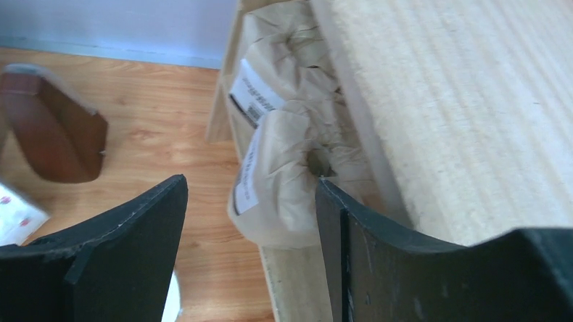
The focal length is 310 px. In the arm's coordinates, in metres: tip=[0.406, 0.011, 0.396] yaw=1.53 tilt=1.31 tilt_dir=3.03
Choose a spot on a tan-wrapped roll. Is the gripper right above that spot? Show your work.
Tan-wrapped roll: pixel (304, 148)
Going straight down, the gripper lands at: (198, 254)
Offset right in the image ≈ 0.048 m
Offset up in the image ≈ 0.042 m
Image right, in the arm's axes = (cos(yaw), sin(yaw)) = (cos(1.53), sin(1.53)) = (0.041, 0.999)
Image up, in the arm's axes = (-sin(yaw), cos(yaw)) = (-0.999, 0.041)
Move = offset right * image right + offset up * image up = 0.048 * (0.041, 0.999) + 0.042 * (-0.999, 0.041) = (-0.040, 0.050) m
New position = tip + move = (0.406, 0.011) + (-0.040, 0.050) = (0.366, 0.061) m
Distance to move = sqrt((-0.040)^2 + 0.050^2) = 0.064 m
Lined up (within 0.02 m)? 0.064 >= 0.02, so no
